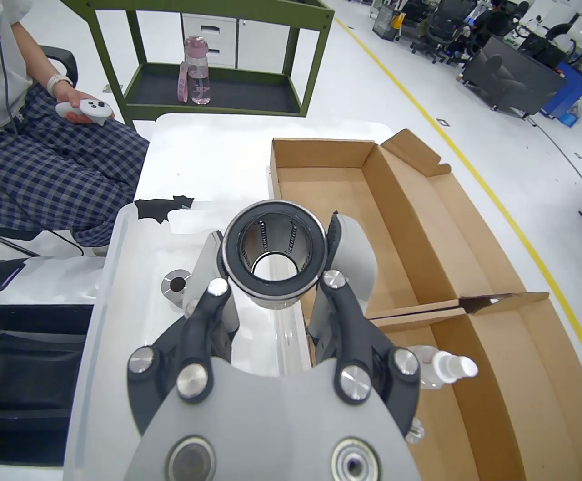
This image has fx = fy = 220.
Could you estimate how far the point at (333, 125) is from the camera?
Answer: 56 cm
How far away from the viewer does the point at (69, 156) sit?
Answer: 51 cm
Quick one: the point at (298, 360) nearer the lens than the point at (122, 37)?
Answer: yes
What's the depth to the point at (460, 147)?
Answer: 189 cm
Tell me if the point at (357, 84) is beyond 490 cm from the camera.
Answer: no
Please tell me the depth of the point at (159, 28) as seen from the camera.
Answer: 226 cm
